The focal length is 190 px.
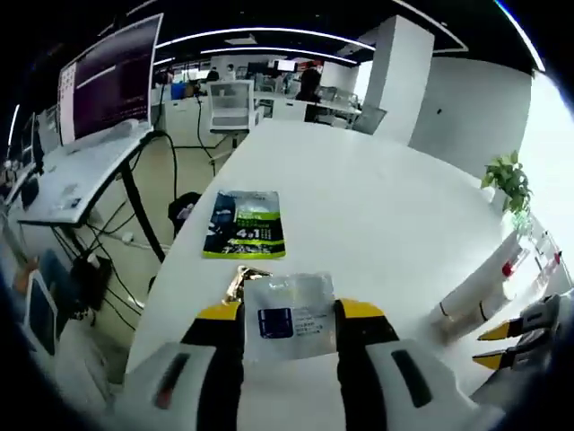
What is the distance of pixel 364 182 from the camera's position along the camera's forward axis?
0.465 metres

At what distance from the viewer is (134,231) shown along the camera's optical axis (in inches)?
44.19

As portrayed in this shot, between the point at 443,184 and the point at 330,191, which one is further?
the point at 443,184

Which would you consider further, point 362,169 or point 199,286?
point 362,169

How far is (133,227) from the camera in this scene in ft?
3.755

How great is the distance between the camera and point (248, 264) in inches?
9.61

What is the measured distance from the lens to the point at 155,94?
5.946 feet

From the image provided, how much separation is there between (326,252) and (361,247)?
0.065 metres

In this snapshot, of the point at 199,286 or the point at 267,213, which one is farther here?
the point at 267,213

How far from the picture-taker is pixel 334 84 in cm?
430.5

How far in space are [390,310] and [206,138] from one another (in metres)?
2.709

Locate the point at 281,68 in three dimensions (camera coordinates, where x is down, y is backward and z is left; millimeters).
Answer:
(-3781, -3796, 234)

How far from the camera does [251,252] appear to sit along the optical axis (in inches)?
10.18

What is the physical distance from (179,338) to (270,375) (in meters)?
0.106

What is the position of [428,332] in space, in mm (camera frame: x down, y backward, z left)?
(163, -172, -192)

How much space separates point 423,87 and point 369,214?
3.069m

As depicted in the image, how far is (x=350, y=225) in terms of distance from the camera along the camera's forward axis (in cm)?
32.7

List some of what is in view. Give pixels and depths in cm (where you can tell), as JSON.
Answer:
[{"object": "monitor", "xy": [108, 81]}, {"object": "white tube", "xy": [475, 289]}, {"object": "dark blue label", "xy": [289, 314], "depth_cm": 10.5}, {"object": "gold sachet", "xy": [239, 277], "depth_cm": 22.6}, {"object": "white table", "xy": [377, 206], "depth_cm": 38.5}]
